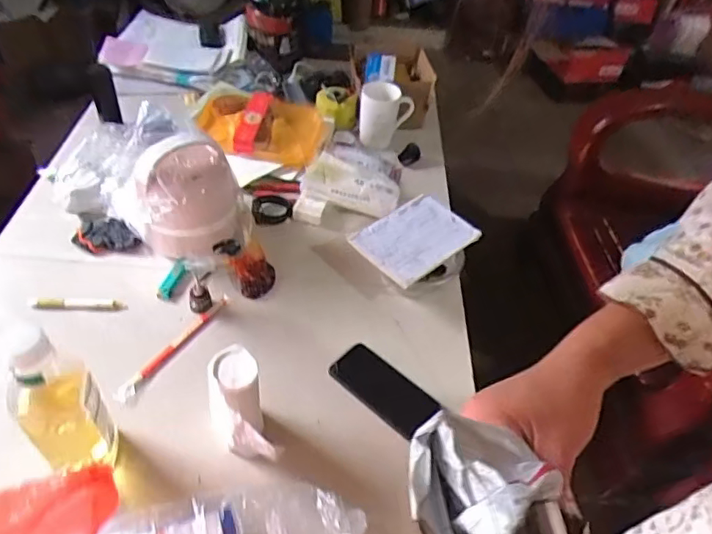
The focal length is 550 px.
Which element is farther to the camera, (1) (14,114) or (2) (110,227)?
(1) (14,114)

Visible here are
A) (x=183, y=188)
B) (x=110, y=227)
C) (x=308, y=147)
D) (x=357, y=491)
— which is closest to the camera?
(x=357, y=491)

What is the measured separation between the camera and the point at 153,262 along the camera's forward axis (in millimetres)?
875

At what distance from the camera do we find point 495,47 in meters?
2.324

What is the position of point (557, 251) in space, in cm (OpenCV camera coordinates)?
(46.5, -3.5, 126.3)

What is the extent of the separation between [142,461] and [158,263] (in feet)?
1.063

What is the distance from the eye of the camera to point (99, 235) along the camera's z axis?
2.846ft

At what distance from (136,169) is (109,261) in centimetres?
18.0

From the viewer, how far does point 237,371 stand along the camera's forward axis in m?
0.625

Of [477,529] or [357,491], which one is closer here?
[477,529]

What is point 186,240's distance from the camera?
838mm

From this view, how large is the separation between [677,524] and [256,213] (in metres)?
0.736

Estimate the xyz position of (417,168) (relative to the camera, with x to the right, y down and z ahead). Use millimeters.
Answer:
(123, -198, 1096)

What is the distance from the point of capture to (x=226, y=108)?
1.021m

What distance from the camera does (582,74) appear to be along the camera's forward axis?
2.072 meters

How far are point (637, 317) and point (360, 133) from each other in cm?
82.1

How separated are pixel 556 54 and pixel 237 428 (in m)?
1.916

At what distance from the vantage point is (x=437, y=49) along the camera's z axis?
2110mm

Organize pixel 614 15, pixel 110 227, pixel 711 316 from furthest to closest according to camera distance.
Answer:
pixel 614 15
pixel 110 227
pixel 711 316

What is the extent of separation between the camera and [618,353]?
0.372 metres

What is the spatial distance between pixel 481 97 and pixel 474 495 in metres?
2.213

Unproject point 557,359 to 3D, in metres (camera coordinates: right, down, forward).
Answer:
(0.139, 0.064, 0.376)

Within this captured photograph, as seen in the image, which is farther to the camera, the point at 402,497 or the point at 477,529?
the point at 402,497
